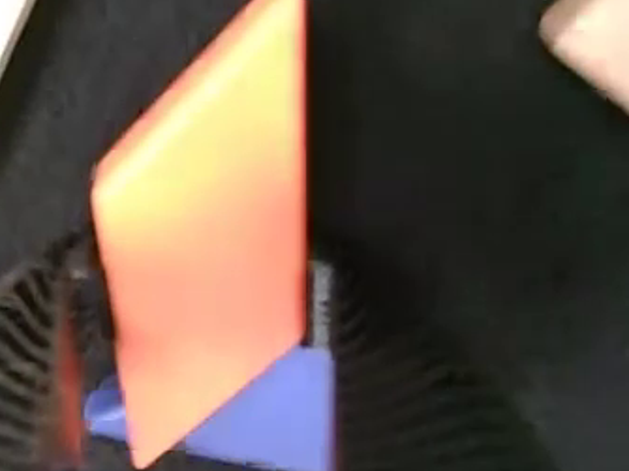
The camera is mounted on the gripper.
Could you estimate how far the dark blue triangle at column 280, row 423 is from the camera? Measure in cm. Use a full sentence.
The estimated depth of the dark blue triangle at column 280, row 423 from the camera is 14.0 centimetres.
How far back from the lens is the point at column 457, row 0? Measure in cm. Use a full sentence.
From the lens, the point at column 457, row 0 is about 11.4 centimetres away.
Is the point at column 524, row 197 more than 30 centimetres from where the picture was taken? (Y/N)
N
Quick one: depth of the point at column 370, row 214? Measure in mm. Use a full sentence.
From where the picture was taken, the point at column 370, row 214 is about 131 millimetres away.
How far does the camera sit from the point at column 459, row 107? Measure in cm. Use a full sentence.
The point at column 459, row 107 sits 12.2 centimetres from the camera.
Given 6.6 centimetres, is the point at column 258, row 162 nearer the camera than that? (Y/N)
N
